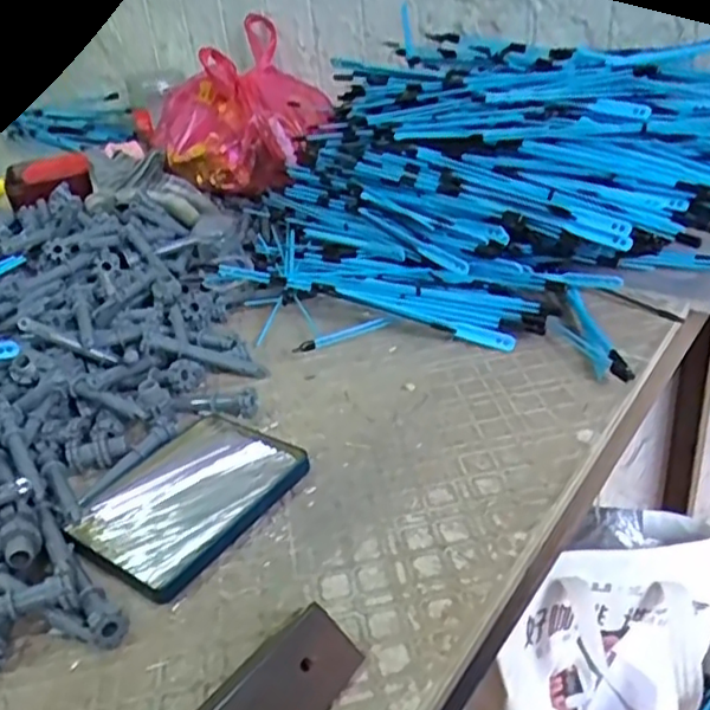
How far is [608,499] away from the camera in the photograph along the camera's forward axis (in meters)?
0.98

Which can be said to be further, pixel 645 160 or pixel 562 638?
pixel 562 638

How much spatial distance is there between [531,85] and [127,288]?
404 millimetres

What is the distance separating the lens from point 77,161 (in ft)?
2.72

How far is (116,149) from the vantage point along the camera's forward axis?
33.02 inches

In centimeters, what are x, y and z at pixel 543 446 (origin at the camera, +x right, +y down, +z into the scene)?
(11.6, 5.6, 45.6)

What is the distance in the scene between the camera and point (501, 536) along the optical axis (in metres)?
0.41

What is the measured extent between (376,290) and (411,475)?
206mm

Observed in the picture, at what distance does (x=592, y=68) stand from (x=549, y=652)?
56.8 centimetres

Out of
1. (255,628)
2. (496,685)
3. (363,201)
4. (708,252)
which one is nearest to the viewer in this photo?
(255,628)

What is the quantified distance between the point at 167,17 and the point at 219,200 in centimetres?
34.5

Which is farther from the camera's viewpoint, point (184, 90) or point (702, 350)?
point (184, 90)

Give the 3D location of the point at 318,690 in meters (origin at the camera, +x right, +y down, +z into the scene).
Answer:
(-0.016, 0.150, 0.333)

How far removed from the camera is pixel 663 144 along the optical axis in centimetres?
59.2

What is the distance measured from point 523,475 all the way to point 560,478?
0.02 m

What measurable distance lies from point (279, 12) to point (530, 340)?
1.931 feet

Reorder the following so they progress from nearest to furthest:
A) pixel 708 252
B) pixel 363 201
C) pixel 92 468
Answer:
pixel 92 468, pixel 708 252, pixel 363 201

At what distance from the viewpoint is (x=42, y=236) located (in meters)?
0.71

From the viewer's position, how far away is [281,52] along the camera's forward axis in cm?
93.4

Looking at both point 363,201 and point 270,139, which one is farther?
point 270,139

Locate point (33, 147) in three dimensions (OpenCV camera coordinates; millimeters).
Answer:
(-523, -338, 1195)

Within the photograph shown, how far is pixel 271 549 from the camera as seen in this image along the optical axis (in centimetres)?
41.8

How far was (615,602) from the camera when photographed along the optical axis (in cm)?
73.4
